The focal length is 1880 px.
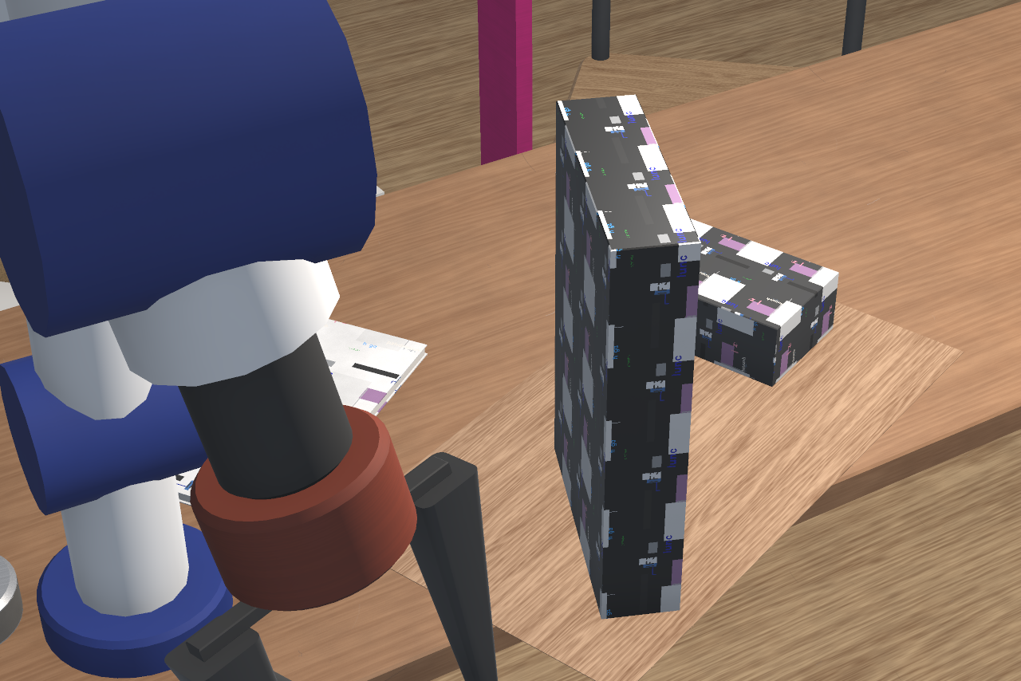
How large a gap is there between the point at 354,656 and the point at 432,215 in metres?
0.575

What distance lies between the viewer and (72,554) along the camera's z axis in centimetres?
126.8

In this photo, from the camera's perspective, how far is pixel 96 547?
124.1cm

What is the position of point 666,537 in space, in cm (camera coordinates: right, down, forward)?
(10.6, 13.4, 128.1)

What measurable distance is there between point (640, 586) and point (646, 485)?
0.299 ft

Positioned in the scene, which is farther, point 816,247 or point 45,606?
point 816,247

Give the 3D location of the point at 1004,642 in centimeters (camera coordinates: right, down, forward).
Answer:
(65.9, 40.3, 250.9)

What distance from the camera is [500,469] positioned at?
1.453m

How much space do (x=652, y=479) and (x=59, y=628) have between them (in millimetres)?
412

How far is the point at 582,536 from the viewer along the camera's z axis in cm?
136.6

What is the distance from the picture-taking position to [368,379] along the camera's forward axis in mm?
1532

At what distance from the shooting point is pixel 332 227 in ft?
2.001

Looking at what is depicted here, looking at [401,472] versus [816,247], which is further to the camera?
[816,247]

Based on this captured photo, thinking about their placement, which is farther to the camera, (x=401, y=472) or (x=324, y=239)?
(x=401, y=472)

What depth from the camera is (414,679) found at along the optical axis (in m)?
1.300

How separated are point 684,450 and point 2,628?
1.589 ft

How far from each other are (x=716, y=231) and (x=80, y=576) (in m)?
0.637

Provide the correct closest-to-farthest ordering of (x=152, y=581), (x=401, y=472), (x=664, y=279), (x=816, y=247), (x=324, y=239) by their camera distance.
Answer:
1. (x=324, y=239)
2. (x=401, y=472)
3. (x=664, y=279)
4. (x=152, y=581)
5. (x=816, y=247)

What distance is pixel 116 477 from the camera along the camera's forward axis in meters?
1.194

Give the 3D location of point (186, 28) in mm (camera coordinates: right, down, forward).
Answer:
(-101, -97, 584)

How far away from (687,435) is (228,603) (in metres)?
0.345

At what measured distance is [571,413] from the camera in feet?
4.470

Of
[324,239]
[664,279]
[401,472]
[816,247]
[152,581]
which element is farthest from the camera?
[816,247]
